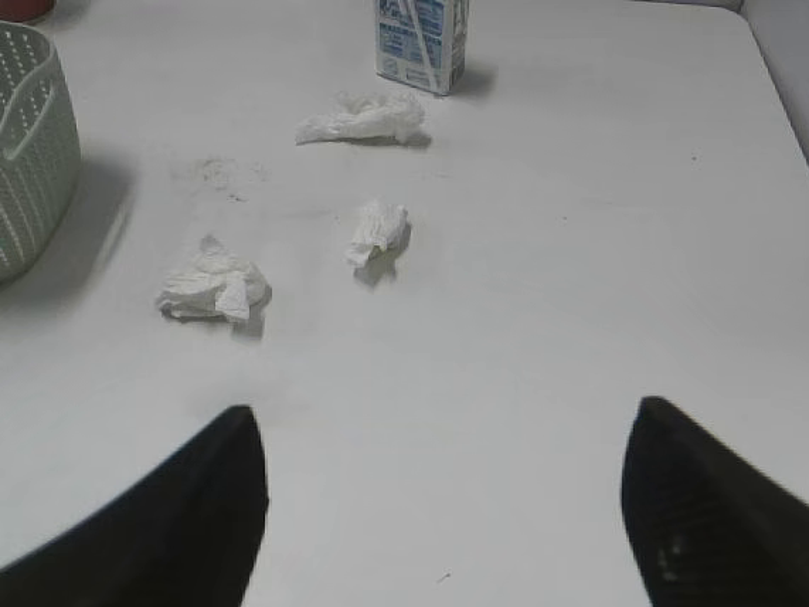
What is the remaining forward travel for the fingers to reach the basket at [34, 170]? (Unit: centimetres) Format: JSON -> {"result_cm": 29.9}
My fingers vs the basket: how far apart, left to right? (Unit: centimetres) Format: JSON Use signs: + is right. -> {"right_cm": -22.8}
